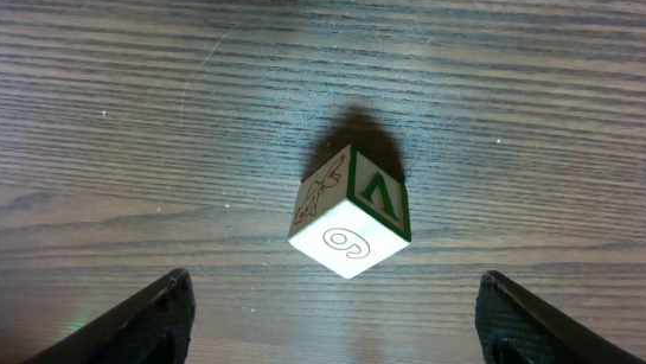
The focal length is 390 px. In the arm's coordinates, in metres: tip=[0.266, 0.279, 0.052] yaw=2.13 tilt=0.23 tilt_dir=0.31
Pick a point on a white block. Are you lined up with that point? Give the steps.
White block: pixel (351, 218)
Going straight down, the gripper lands at: (339, 199)
Error right in the picture ~ 0.005 m
Error up in the picture ~ -0.004 m
Picture right, in the arm's axes = (cos(yaw), sin(yaw)) = (cos(2.13), sin(2.13)) = (-0.531, 0.848)
Picture up, in the arm's axes = (-sin(yaw), cos(yaw)) = (-0.848, -0.531)
Move = error right * picture right + error up * picture up = 0.005 * (-0.531, 0.848) + (-0.004) * (-0.848, -0.531) = (0.001, 0.006) m
Goal = tip + move = (0.266, 0.279) + (0.001, 0.006) = (0.267, 0.285) m
Distance to move = sqrt(0.001**2 + 0.006**2) = 0.006 m
Lined up (within 0.02 m)? 0.006 < 0.02, so yes
